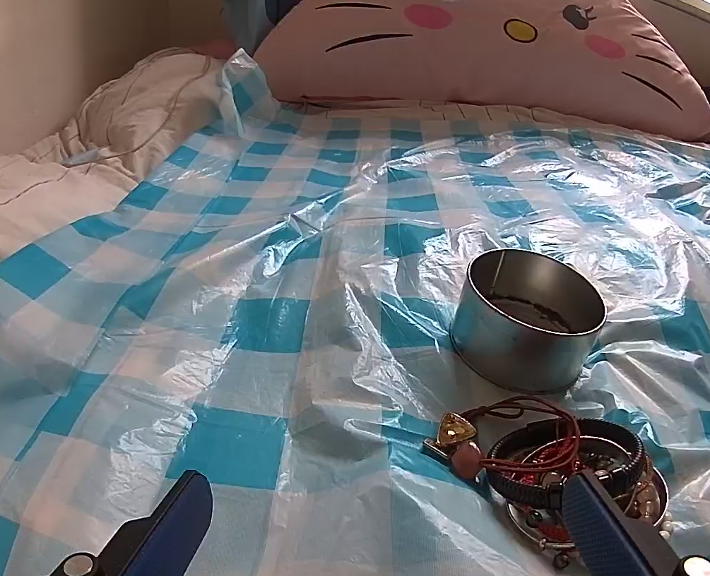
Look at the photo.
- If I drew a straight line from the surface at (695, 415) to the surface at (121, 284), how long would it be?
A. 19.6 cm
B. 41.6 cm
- B.
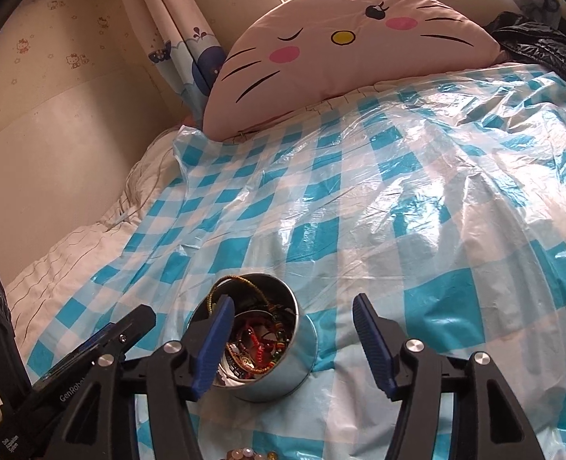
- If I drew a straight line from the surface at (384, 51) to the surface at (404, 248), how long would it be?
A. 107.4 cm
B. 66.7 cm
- B.
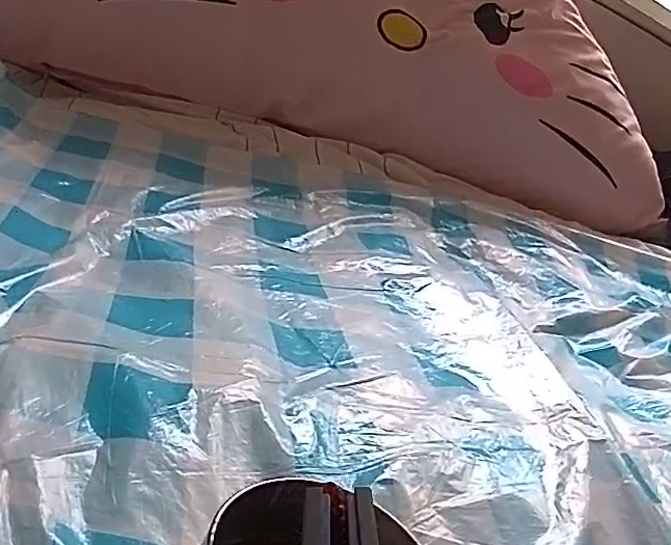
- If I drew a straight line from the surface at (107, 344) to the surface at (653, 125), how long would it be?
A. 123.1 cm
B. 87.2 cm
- A.
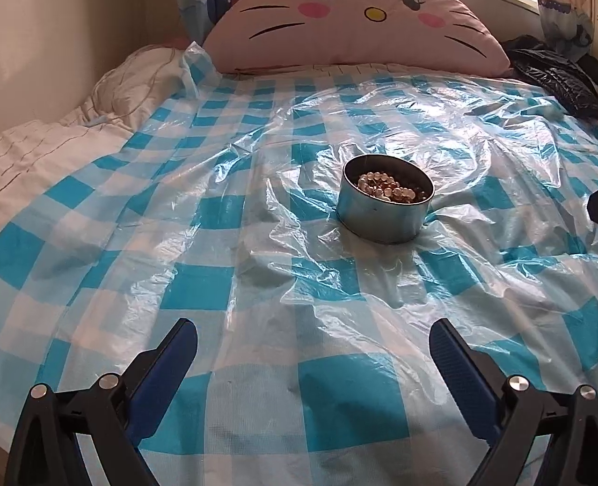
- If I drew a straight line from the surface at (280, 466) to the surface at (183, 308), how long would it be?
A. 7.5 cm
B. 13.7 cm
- B.
